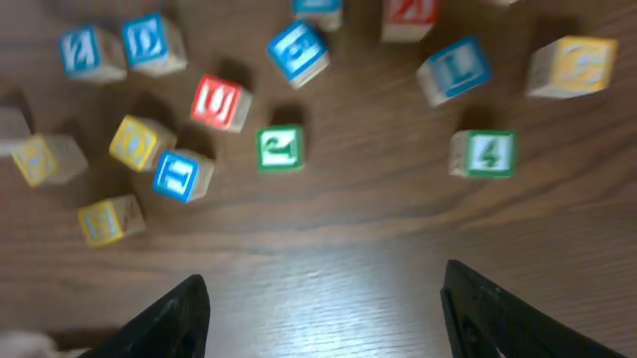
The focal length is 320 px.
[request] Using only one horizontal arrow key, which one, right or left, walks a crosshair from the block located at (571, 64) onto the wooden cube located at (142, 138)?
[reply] Left
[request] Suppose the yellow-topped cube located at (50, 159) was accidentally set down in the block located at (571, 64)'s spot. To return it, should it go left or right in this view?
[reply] Left
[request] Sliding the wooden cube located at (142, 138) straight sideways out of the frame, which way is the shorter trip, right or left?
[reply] Left
